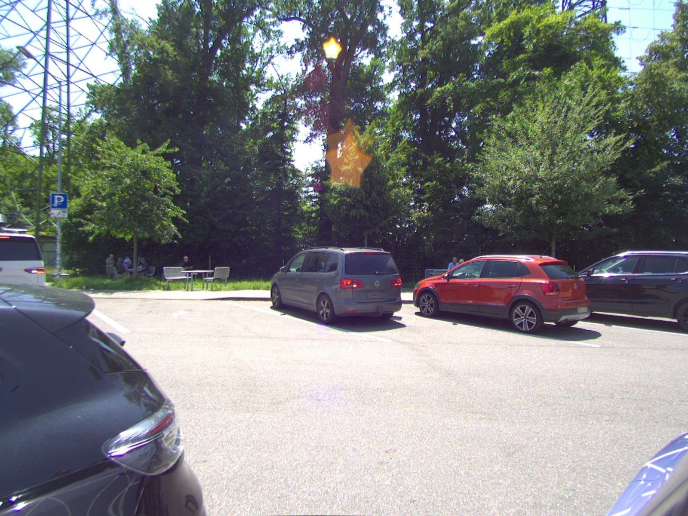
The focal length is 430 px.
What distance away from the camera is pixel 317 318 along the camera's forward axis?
9.72 metres

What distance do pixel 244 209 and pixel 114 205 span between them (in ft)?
32.7

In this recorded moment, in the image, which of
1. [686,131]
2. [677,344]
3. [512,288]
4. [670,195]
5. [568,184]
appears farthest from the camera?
[686,131]

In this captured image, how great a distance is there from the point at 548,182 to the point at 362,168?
7.18 meters

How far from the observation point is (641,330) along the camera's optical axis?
8864mm

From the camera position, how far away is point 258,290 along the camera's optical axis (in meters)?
15.3

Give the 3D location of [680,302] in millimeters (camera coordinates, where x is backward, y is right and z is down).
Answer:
(-9241, 6875, 877)

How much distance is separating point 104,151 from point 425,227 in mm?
17126

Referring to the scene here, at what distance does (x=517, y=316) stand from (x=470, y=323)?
1108 millimetres

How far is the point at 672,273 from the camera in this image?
30.4ft

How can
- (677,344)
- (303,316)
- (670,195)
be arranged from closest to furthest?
(677,344) < (303,316) < (670,195)

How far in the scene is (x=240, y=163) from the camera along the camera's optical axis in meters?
30.0

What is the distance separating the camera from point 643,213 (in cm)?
2193

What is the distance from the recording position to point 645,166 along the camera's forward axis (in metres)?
21.0

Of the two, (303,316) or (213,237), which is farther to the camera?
(213,237)

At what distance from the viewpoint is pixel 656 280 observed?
9.36 m

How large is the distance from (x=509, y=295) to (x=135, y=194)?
1572 cm

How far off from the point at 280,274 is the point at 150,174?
10926mm

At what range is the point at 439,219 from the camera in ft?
82.4

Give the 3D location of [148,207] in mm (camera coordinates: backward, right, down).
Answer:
(-17262, -8143, -2021)

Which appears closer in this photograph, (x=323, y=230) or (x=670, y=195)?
(x=670, y=195)

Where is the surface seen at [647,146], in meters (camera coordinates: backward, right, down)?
(-25.29, 17.15, -6.09)

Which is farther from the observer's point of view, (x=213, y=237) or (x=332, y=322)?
(x=213, y=237)
